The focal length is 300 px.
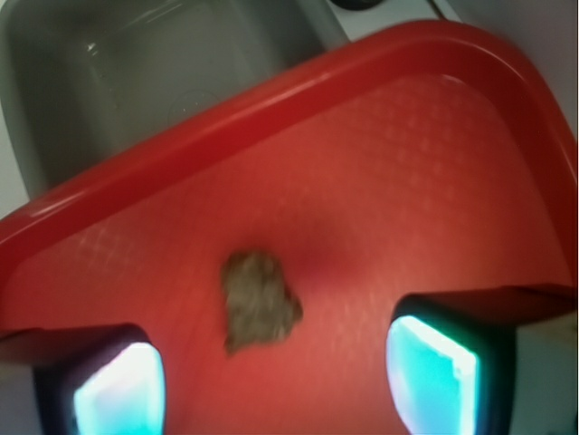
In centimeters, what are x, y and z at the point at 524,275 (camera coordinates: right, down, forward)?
(11.1, 2.4, 12.4)

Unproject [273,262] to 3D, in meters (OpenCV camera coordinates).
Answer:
(-0.001, 0.017, 0.129)

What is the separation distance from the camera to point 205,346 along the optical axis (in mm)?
130

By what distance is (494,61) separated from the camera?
0.381 ft

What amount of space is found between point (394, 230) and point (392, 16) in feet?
0.333

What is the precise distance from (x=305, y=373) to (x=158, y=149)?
113 millimetres

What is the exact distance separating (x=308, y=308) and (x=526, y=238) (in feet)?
0.332

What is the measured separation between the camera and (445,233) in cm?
12.7

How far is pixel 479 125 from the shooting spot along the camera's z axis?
4.99 inches

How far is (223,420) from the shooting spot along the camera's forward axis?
0.128 meters

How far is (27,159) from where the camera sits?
0.141m

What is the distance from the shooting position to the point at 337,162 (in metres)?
0.130

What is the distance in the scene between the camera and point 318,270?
0.129 m

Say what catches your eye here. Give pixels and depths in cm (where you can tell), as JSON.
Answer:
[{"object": "rock", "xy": [260, 300], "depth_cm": 12.7}, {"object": "grey sink", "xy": [136, 82]}]
